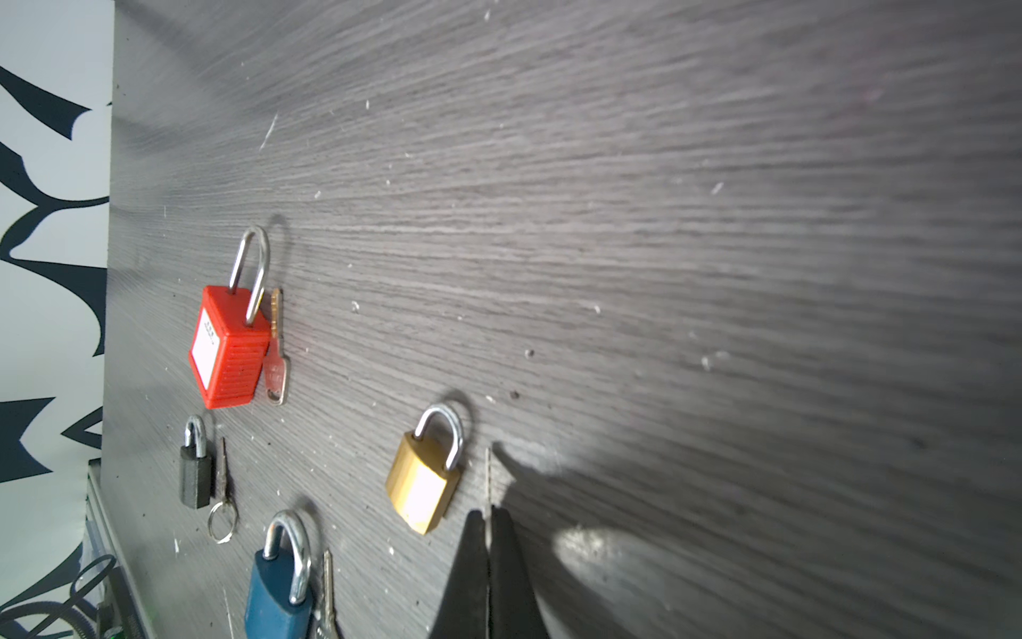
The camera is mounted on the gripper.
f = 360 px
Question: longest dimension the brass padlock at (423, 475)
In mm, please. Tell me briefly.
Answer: Looks like 35 mm.

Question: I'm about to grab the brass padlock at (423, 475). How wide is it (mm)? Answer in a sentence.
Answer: It's about 21 mm across.

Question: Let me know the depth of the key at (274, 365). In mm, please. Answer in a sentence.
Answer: The depth is 173 mm.

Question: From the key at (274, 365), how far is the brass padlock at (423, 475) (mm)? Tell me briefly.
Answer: Approximately 112 mm.

